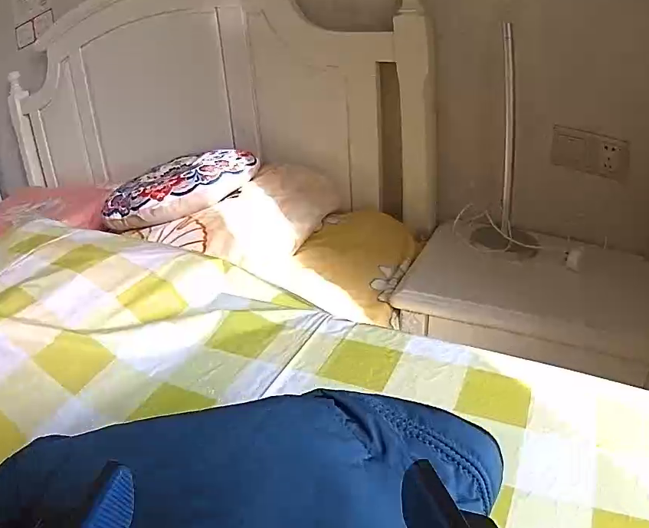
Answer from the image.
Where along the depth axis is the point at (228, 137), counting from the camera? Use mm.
roughly 1214 mm
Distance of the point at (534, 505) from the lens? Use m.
roughly 0.243 m
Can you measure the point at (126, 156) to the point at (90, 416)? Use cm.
roughly 124.3 cm
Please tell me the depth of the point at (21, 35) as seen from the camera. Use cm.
roughly 144.7 cm
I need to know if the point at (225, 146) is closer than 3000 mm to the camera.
yes
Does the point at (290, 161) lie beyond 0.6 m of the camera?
yes
